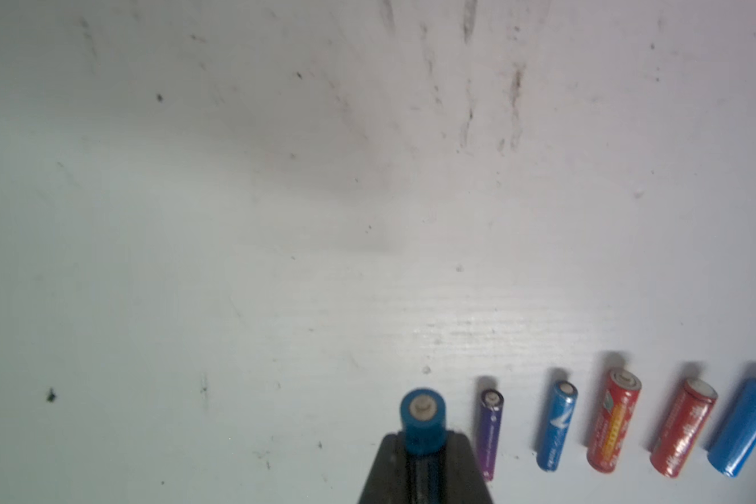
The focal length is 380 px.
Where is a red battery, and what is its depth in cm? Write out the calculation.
Location: (694, 402)
Edges: (659, 471), (704, 382)
Apparent size = √((704 - 659)² + (471 - 382)²) = 100 px
True size ≈ 4.8 cm
Distance from the camera = focal length × true size / apparent size = 380 × 4.8 / 100 = 18.2 cm
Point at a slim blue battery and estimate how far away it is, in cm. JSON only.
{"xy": [424, 404], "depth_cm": 8.1}
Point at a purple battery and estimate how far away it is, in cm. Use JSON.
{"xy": [489, 400], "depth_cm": 16.2}
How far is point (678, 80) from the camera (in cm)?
13.0
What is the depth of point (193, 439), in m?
0.157
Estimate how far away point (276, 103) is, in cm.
11.7
